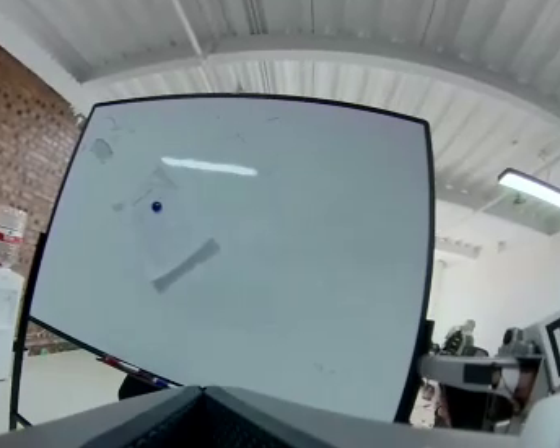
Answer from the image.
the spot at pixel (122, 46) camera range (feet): 5.1
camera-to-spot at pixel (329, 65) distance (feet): 6.0
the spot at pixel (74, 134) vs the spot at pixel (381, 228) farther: spot at pixel (74, 134)
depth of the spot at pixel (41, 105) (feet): 4.3
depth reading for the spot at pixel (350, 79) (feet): 6.2
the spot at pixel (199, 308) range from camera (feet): 1.8
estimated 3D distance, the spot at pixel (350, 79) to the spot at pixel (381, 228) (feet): 5.7
